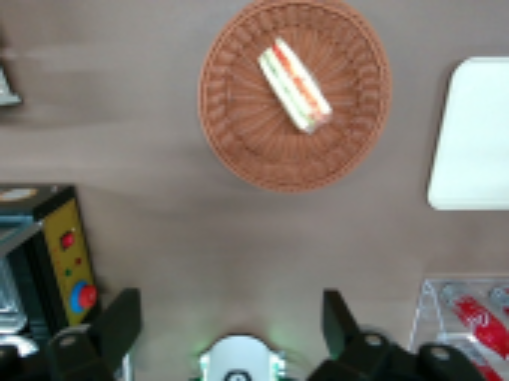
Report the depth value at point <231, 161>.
The depth is 0.506 meters.
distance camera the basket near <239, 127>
Roughly 0.527 meters from the viewpoint.
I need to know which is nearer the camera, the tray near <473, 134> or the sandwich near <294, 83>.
The sandwich.
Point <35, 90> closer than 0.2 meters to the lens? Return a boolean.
false
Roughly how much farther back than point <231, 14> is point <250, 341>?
Roughly 0.203 meters farther from the camera.
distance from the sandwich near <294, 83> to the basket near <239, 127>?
It's about 0.135 meters.
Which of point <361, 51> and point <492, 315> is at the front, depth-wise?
Point <361, 51> is the nearer one.
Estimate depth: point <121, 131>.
0.541 meters.
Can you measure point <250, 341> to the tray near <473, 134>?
About 0.604 meters, straight-line.
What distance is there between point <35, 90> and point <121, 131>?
It comes to 0.152 meters.
